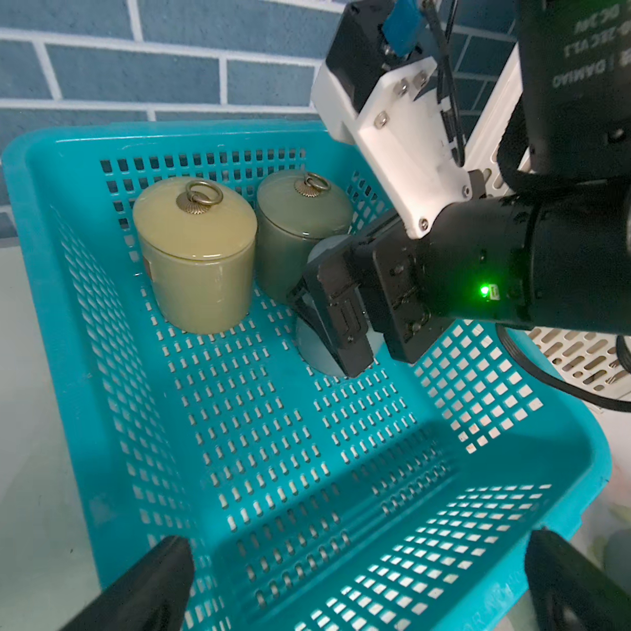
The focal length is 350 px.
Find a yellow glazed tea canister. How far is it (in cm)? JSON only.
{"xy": [196, 222], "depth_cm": 23.6}
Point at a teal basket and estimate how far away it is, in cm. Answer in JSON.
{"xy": [357, 500], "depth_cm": 26.2}
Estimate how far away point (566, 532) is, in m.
0.185
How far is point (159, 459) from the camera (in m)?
0.206
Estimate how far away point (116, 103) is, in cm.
28.4
